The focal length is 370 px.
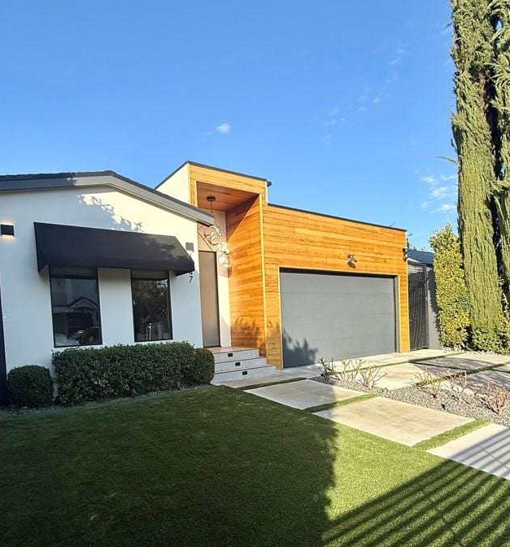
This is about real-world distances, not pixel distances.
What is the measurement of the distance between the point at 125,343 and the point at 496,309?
1210cm

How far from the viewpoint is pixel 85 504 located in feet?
11.2

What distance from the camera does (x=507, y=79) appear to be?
1201cm

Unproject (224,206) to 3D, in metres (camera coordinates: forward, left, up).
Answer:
(11.71, 0.96, 2.17)

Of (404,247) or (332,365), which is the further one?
(404,247)

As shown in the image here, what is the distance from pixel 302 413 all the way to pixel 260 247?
5.34 m

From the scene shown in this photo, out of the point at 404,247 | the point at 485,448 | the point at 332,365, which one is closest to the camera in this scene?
the point at 485,448

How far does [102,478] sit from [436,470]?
3452 millimetres

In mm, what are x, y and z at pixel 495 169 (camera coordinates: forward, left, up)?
(13244, -8718, 3791)

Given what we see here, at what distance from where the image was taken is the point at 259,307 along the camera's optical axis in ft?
34.9

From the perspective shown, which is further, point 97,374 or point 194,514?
point 97,374

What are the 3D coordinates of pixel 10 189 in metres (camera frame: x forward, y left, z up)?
(7.14, 4.74, 1.65)

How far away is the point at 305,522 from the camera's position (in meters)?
3.07

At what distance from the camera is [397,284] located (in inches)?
565

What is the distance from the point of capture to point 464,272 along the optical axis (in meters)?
13.7

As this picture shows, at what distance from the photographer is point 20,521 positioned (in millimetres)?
3153

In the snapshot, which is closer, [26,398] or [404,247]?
[26,398]

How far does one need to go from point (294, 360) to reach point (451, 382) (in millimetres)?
4471

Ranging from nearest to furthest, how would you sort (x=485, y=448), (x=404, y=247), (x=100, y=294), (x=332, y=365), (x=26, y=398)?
1. (x=485, y=448)
2. (x=26, y=398)
3. (x=100, y=294)
4. (x=332, y=365)
5. (x=404, y=247)

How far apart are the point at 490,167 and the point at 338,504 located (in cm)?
1352

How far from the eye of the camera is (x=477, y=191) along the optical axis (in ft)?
43.1

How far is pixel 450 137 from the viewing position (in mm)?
13824

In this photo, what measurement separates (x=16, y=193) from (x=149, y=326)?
13.0 feet
